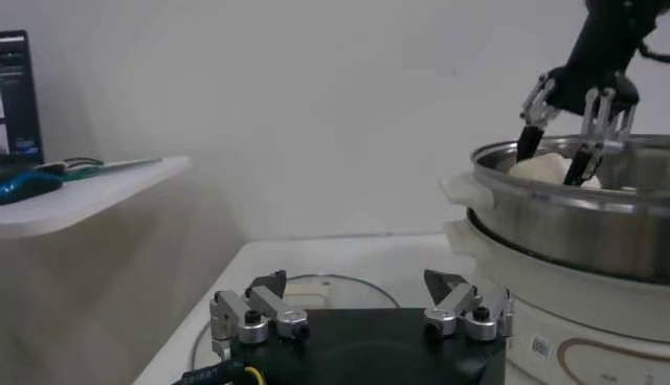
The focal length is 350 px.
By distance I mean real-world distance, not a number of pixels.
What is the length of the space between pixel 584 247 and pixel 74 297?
1074 mm

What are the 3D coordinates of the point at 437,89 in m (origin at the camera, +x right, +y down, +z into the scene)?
(0.188, -0.202, 0.652)

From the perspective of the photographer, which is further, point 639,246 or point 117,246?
point 117,246

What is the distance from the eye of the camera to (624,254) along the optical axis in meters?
0.265

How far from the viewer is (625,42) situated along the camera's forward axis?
0.985 feet

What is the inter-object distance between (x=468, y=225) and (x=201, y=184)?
57.2 cm

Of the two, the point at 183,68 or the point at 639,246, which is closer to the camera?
the point at 639,246

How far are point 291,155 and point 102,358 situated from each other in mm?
784

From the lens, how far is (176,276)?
0.826 metres

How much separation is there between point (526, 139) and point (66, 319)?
1.122m

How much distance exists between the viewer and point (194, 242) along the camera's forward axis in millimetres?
794

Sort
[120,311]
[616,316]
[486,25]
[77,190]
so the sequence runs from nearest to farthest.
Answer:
1. [616,316]
2. [77,190]
3. [486,25]
4. [120,311]

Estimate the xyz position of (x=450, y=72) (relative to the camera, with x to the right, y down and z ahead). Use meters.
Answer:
(0.210, -0.230, 0.641)

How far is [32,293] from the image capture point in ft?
2.861

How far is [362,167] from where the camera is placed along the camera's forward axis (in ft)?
2.332

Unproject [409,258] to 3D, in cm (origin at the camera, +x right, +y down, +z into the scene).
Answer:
(13.3, 11.8, 64.2)

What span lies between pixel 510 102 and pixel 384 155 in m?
0.256

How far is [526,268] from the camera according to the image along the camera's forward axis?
1.070 ft

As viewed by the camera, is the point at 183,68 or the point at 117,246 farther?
the point at 117,246

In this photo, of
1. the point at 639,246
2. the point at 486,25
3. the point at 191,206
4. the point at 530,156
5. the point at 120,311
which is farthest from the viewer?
the point at 120,311

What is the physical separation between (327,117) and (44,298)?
2.842 feet

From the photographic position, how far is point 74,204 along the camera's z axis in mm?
386

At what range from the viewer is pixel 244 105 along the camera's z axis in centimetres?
69.1
